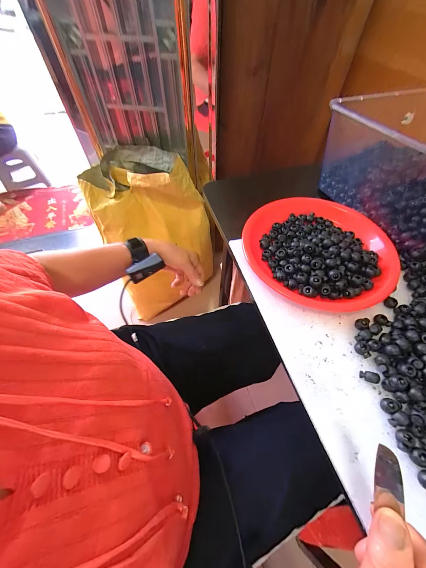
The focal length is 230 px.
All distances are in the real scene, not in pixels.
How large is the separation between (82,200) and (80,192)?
2.92 inches

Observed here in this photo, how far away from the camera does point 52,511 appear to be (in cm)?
14.6

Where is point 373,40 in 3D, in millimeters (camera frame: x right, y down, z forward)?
(560, -852, 803)

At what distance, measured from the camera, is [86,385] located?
205 millimetres

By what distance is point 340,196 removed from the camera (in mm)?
443

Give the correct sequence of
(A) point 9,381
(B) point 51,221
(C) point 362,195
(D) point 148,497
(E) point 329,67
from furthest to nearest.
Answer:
1. (B) point 51,221
2. (E) point 329,67
3. (C) point 362,195
4. (D) point 148,497
5. (A) point 9,381

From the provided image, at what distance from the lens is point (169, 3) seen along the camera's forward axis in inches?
20.33

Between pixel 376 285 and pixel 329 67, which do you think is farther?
pixel 329 67

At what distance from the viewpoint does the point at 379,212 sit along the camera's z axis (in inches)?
14.91

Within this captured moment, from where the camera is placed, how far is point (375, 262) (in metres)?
0.34

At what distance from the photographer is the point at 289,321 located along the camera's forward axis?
1.027ft

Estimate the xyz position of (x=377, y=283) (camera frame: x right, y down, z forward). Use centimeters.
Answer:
(23.6, 0.0, 33.0)

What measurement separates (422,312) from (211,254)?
915mm

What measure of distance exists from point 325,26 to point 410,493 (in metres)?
1.07

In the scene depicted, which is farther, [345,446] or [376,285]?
[376,285]

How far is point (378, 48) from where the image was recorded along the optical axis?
793 mm

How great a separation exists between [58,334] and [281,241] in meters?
0.33

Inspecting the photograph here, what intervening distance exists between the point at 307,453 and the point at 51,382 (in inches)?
14.74

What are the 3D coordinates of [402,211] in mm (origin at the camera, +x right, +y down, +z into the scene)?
(303, -116, 366)

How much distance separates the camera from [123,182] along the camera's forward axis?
0.88m

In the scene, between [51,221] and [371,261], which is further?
[51,221]

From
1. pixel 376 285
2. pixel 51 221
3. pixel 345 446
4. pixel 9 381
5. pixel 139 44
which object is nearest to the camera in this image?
pixel 9 381

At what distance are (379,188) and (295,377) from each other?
0.34 metres
